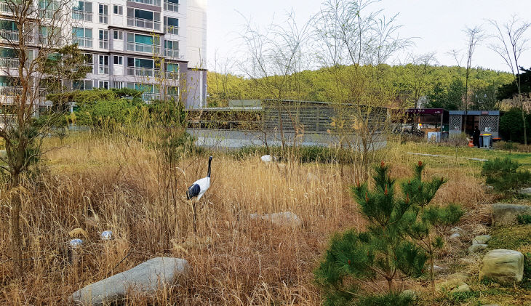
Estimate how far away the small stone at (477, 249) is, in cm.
414.1
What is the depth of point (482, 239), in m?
4.39
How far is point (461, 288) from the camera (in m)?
3.07
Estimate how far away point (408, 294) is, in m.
2.14
